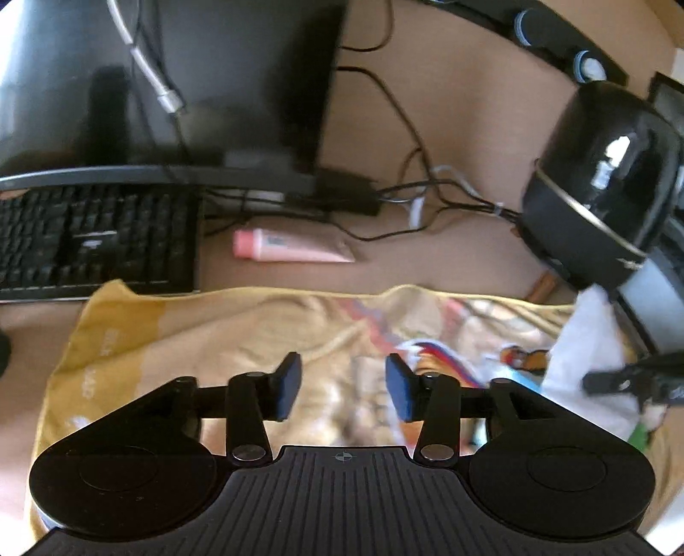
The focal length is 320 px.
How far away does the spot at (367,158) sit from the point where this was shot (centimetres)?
42 centimetres
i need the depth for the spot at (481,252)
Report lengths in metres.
0.42 metres
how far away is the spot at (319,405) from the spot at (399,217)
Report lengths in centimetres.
30 centimetres
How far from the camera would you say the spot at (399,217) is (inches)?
17 inches
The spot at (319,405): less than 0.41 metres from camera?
Yes
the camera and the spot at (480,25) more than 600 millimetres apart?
No
